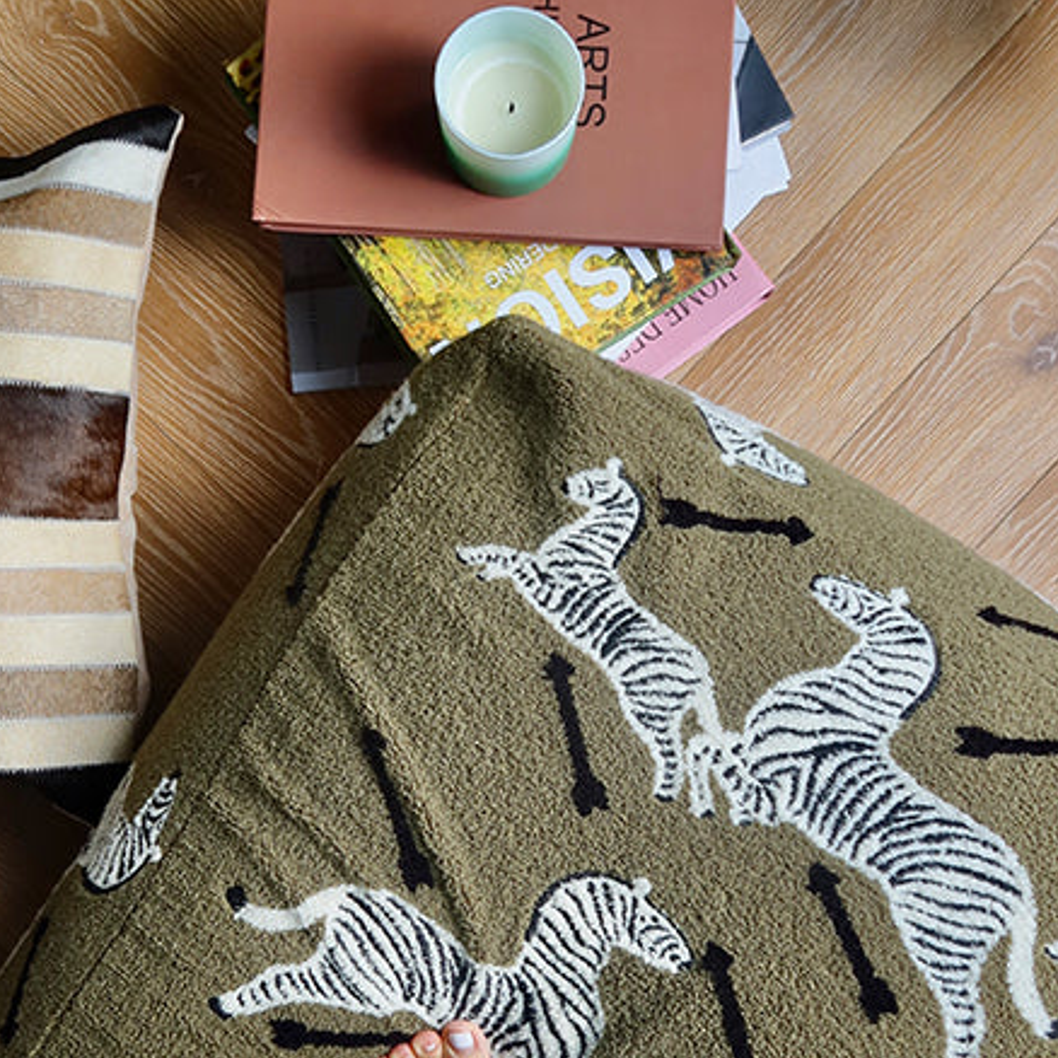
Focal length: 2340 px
From the stack of books near 508,266 to pixel 878,605 it is 0.4 m.
The z-distance from the camera to the stack of books is 1.6 m.
Looking through the camera, pixel 44,684 is about 1.5 m away.
The segment joining pixel 44,684 and pixel 588,559 has a length of 0.4 m.
Pixel 588,559 sits 1.4 m from the camera.
